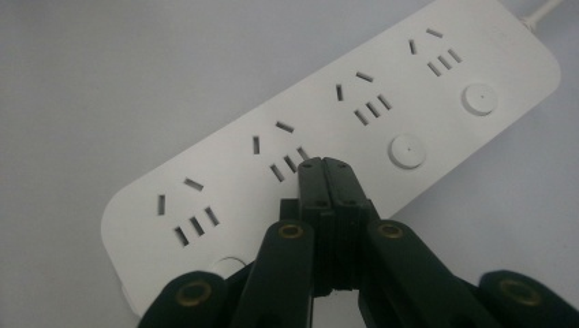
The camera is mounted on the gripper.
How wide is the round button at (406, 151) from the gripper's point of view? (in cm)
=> 1.4 centimetres
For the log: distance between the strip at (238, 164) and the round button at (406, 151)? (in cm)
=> 6.7 centimetres
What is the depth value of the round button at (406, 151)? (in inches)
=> 4.7 inches
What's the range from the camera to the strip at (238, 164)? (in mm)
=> 117 millimetres
